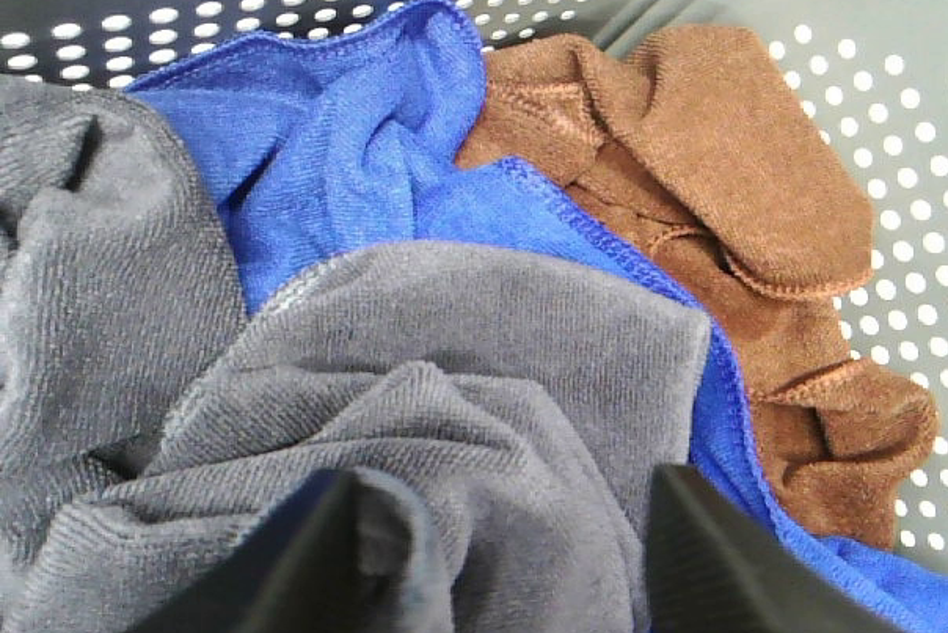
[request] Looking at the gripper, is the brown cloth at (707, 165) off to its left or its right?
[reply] Right
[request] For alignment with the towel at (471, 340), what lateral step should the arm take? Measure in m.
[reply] 0.006 m to the left
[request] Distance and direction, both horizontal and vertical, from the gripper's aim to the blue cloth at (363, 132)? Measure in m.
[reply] 0.033 m to the left and 0.047 m up
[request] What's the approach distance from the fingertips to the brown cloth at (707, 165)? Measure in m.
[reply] Approx. 0.129 m
